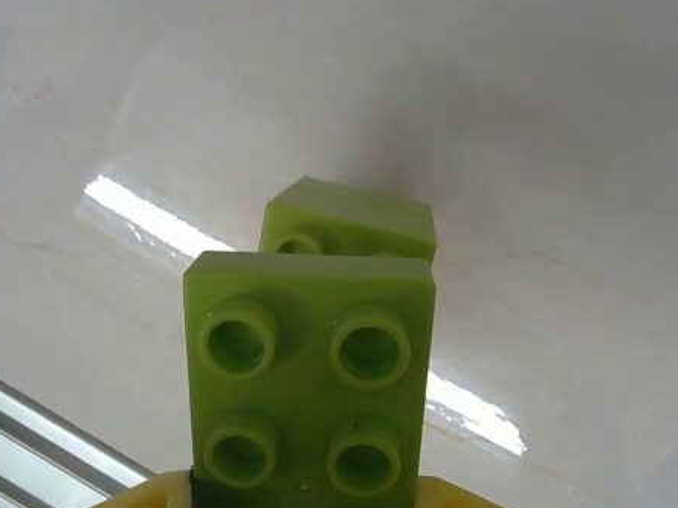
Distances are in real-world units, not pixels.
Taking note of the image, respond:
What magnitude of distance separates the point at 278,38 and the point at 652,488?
18.5 centimetres

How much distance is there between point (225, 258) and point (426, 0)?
4.73 inches

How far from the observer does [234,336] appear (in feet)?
0.25

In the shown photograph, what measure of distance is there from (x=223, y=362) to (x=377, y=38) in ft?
0.41

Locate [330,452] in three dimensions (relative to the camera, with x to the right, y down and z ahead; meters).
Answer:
(-0.001, 0.026, 0.077)

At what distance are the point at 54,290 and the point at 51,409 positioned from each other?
4.9cm

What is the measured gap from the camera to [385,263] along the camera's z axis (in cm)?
8.0

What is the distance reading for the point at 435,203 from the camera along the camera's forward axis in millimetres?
183

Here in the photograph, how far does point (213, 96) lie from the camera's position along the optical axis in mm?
183

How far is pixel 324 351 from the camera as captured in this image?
0.08m

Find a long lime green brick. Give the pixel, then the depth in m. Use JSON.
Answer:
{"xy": [307, 386], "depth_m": 0.078}

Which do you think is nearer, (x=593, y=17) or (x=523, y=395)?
(x=593, y=17)

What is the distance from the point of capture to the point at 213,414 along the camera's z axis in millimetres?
79

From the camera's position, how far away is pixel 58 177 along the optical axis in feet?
0.64

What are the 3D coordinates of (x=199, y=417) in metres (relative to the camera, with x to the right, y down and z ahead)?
(-0.019, 0.022, 0.079)

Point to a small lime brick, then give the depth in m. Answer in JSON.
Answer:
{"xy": [348, 221], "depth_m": 0.114}

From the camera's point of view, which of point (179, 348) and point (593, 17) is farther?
point (179, 348)

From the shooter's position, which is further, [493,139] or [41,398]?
[41,398]

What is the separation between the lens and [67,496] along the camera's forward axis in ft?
0.75
